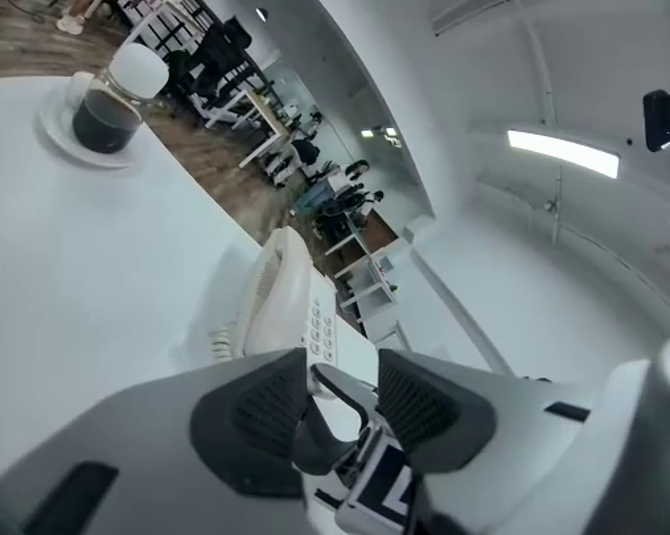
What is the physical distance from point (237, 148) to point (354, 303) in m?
3.042

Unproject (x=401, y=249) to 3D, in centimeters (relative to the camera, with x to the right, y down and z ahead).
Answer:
(111.3, -30.8, 323.3)

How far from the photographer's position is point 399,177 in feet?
15.897

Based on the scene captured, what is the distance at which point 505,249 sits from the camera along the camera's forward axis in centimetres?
213.2

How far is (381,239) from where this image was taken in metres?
3.967

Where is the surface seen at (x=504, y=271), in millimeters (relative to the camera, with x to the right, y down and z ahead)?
(2082, 76, 1999)

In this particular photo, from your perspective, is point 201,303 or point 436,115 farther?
point 436,115

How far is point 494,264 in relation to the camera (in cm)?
213.0

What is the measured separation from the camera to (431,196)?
9.414 ft

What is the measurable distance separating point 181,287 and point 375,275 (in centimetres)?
272.6

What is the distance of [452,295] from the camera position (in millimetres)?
2316

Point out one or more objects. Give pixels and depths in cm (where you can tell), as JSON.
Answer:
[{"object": "jar", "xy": [107, 103]}, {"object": "telephone", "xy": [274, 304], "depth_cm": 18.3}]

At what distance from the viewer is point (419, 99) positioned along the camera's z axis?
202.7 cm

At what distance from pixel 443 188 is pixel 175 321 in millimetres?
3503

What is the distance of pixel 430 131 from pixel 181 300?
3248mm

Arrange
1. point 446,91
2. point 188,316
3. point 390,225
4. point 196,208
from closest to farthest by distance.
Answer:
point 188,316, point 196,208, point 446,91, point 390,225

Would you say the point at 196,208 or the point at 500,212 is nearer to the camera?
the point at 196,208

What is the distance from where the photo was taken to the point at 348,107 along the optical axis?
4692 millimetres
